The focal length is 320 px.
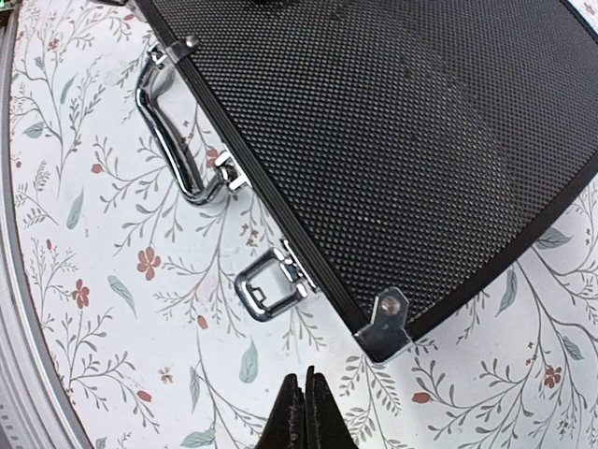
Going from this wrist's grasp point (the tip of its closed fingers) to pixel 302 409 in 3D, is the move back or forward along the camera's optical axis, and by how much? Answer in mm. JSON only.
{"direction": "back", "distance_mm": 22}

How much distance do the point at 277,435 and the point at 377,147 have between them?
0.091 metres

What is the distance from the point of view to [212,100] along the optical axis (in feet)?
0.370

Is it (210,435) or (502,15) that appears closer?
(502,15)

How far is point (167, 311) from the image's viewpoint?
170mm

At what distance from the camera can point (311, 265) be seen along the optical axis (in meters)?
0.103

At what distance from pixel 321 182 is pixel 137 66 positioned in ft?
0.589

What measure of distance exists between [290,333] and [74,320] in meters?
0.152

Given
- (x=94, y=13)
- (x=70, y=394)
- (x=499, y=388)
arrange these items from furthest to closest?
(x=94, y=13)
(x=70, y=394)
(x=499, y=388)

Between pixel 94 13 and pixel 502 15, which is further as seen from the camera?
pixel 94 13

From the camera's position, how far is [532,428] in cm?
13.9

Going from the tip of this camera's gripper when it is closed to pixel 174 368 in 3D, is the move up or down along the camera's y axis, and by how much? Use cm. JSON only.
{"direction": "down", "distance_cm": 3.4}

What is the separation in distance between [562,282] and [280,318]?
173 millimetres

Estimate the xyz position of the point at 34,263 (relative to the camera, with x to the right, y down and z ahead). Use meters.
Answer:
(-0.204, 0.031, 0.184)

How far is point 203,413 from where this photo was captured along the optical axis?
0.529ft

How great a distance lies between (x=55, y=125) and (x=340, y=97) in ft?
0.750

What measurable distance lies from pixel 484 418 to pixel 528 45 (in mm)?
203

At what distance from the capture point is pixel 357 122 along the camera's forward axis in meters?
0.107

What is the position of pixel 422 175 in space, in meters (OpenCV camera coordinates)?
(0.042, -0.016, 0.102)

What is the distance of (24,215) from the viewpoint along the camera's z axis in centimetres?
18.9

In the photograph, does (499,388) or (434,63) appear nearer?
(434,63)

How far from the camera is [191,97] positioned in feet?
0.598

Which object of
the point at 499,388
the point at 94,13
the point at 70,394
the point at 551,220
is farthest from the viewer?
the point at 94,13

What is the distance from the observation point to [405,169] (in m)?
0.103

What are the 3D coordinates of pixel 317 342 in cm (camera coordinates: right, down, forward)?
(0.9, 6.4, 16.0)

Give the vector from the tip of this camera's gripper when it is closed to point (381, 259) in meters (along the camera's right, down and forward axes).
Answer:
(0.025, -0.040, 0.008)

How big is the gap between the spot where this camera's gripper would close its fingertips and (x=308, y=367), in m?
0.070
